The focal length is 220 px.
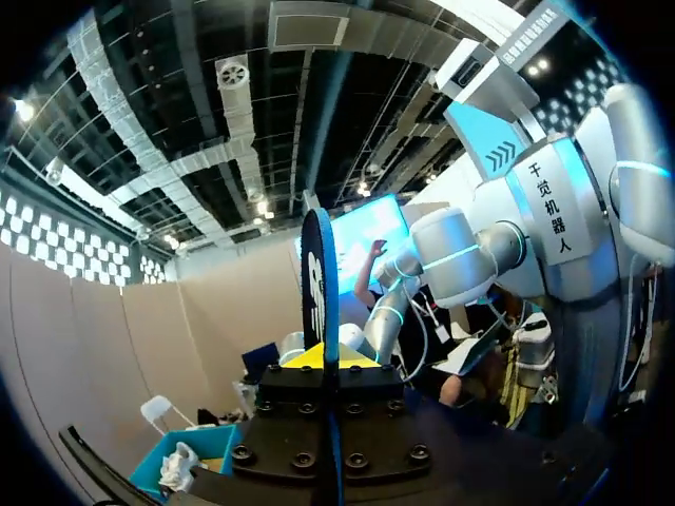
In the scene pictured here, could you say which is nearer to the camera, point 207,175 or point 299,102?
point 299,102

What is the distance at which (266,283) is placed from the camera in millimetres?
2275

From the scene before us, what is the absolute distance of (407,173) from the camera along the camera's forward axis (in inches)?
290.01

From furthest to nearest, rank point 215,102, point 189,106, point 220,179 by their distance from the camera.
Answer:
point 220,179
point 215,102
point 189,106

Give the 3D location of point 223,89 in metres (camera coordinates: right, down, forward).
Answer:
(-1.953, -2.940, 2.674)

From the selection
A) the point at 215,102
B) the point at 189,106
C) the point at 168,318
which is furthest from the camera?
the point at 215,102

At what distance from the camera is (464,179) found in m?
2.541

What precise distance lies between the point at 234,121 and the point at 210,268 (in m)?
3.127

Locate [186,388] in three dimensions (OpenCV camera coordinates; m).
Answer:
(-1.656, 1.448, 1.747)

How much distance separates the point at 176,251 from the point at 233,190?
143.36 inches

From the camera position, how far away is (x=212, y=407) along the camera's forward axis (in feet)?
6.229

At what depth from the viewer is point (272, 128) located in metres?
4.750

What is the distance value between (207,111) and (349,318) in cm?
470.1

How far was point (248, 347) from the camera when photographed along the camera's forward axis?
2143 millimetres

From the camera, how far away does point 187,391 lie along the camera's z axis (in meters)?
1.737

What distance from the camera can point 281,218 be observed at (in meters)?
8.322

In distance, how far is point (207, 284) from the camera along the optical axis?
2242 mm

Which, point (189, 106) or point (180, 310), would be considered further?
point (189, 106)

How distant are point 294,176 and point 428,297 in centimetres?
646.3

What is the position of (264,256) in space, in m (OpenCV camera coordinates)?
(-0.766, -0.015, 2.321)

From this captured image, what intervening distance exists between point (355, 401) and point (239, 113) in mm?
4743

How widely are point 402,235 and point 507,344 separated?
1.655 meters

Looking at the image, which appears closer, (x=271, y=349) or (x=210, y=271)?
(x=271, y=349)
